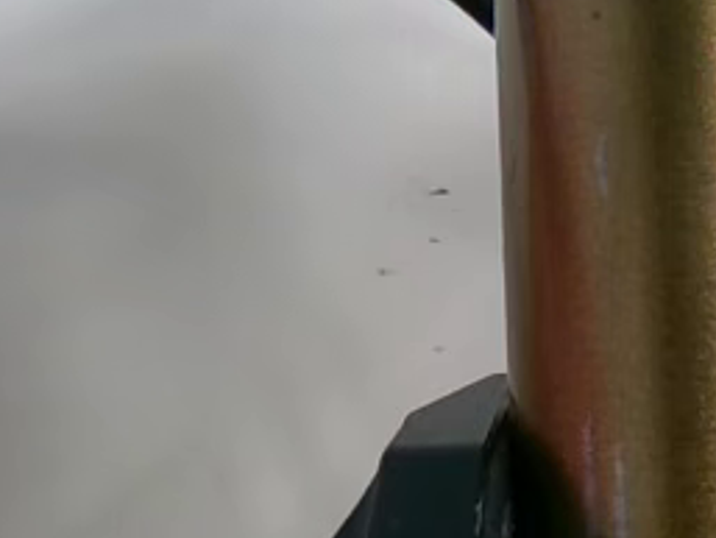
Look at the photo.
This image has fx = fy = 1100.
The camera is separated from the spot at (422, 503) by 3 inches.
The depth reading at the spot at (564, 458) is 3 inches.
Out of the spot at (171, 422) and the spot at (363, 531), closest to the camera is the spot at (363, 531).
